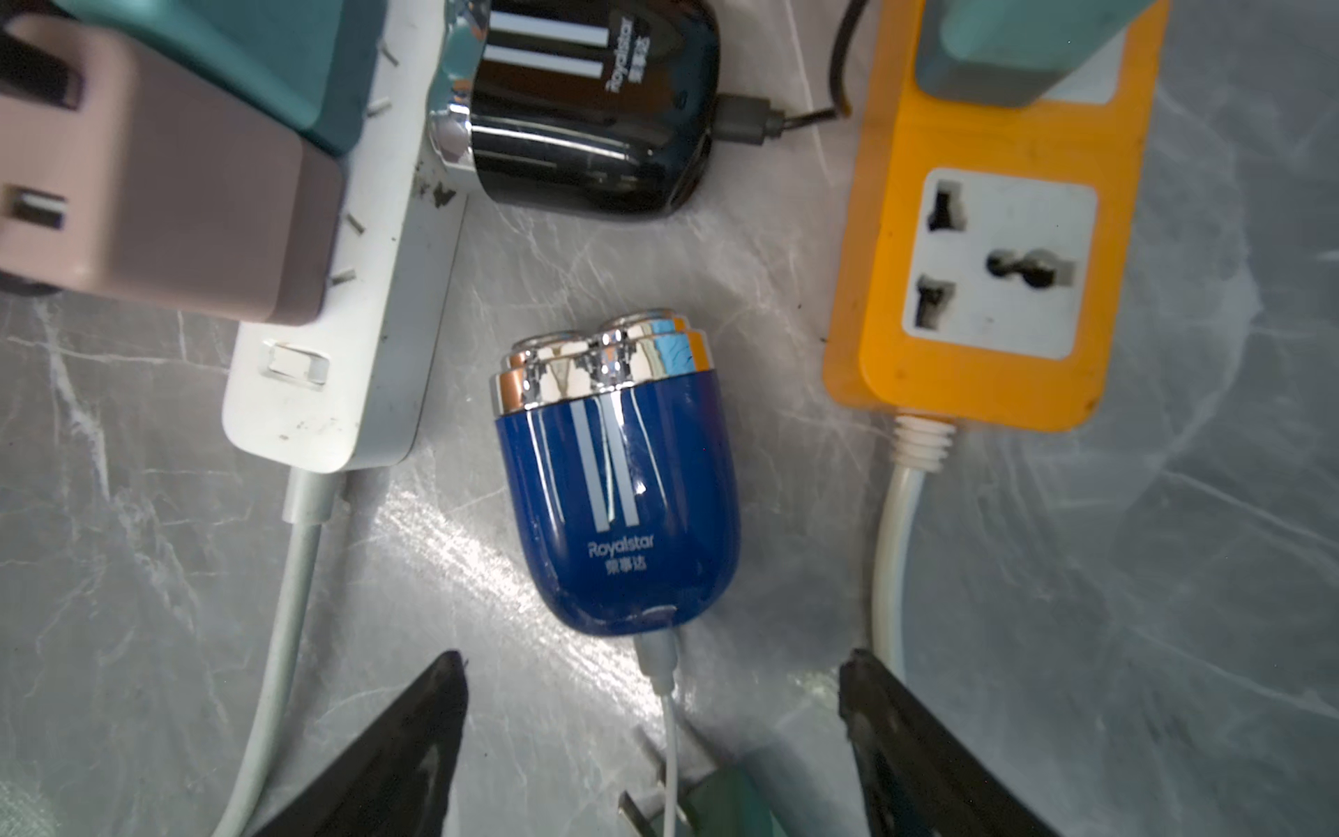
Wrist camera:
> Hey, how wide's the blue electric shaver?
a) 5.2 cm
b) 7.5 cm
a
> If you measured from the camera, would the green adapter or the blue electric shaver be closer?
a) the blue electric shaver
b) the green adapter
a
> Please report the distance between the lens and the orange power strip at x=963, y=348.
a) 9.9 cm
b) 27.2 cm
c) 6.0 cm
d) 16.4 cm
a
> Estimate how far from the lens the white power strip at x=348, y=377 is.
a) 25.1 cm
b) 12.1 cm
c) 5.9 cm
b
